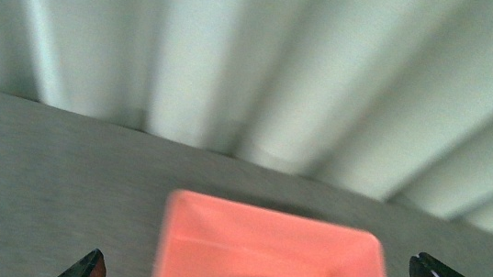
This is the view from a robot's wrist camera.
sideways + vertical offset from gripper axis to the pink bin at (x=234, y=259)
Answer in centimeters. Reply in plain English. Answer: It's 0.8 cm to the right and 25.4 cm down in the gripper's frame.
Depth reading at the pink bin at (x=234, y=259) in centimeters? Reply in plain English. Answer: The depth is 47.2 cm.
